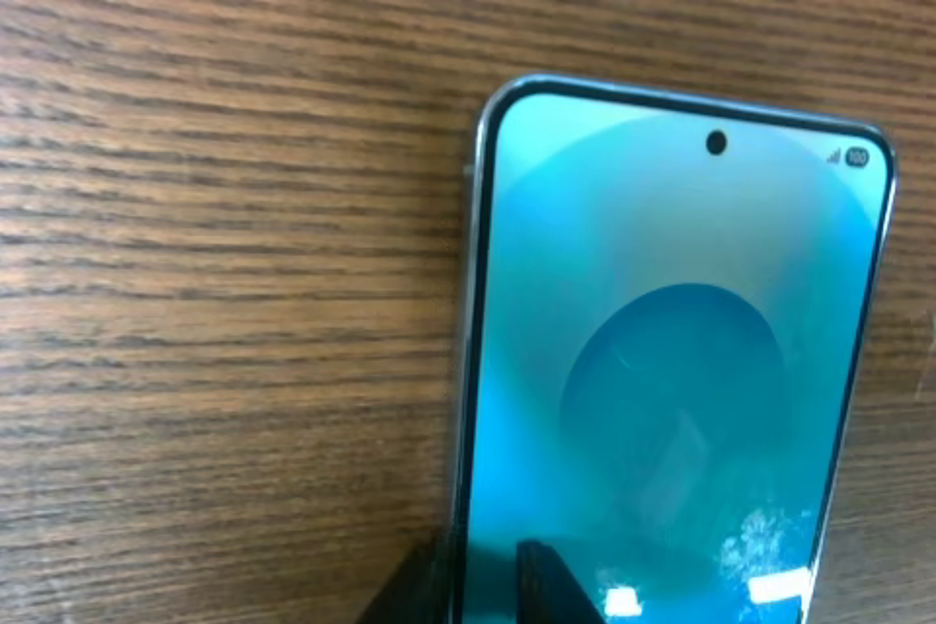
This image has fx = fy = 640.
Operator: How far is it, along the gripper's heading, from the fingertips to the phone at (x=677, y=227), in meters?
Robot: The phone at (x=677, y=227) is 0.013 m ahead.
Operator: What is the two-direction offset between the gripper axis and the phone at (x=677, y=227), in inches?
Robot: Move 1.0 in right and 2.0 in up.
